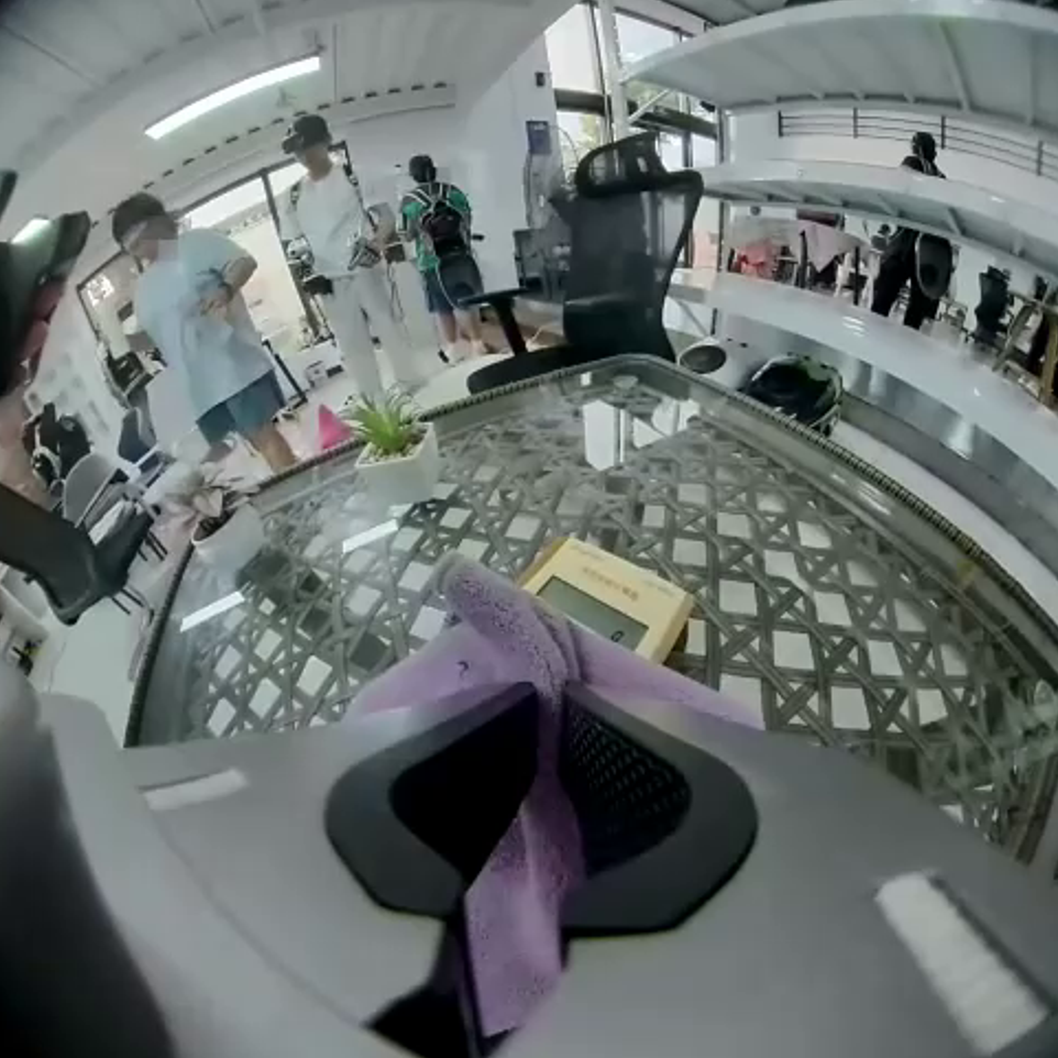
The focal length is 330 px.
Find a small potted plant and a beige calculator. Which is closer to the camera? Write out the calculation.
Small potted plant: at (386, 432), depth: about 22.3 cm
Beige calculator: at (608, 599), depth: about 15.6 cm
Comparison: 15.6 < 22.3
Answer: beige calculator
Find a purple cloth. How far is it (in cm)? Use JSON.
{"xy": [509, 656], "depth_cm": 11.8}
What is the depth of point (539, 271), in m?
3.16
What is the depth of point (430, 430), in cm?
24.5
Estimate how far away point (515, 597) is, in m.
0.12
